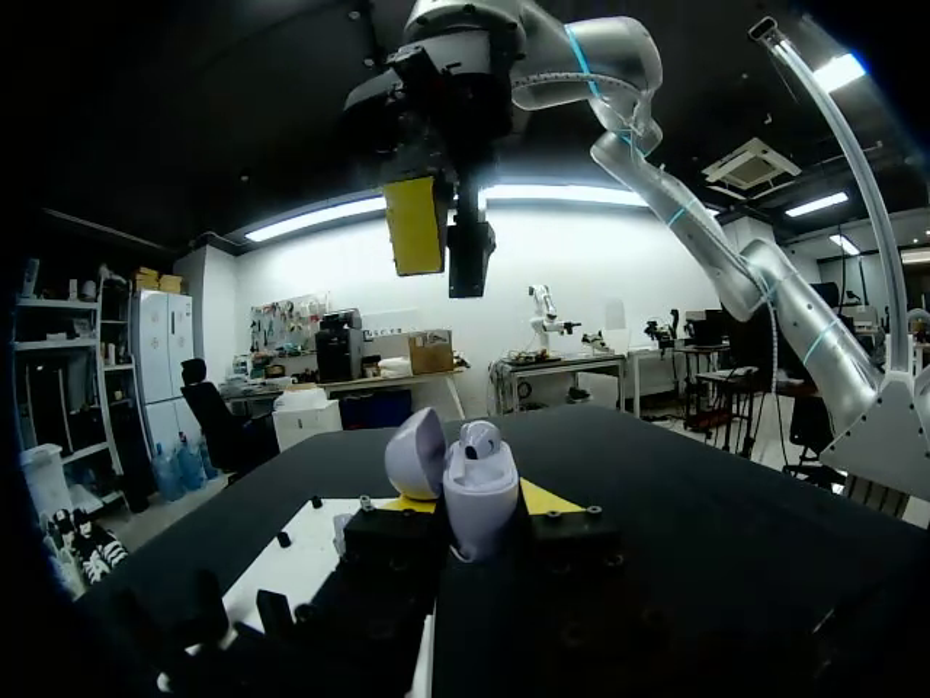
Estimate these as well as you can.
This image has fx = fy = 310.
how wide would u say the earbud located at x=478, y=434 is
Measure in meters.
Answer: 0.014 m
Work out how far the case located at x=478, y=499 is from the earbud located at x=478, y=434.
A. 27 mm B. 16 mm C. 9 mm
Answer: A
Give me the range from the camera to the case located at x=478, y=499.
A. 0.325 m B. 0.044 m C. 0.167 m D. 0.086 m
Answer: D
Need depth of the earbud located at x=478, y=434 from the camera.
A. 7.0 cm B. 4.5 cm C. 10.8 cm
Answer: C
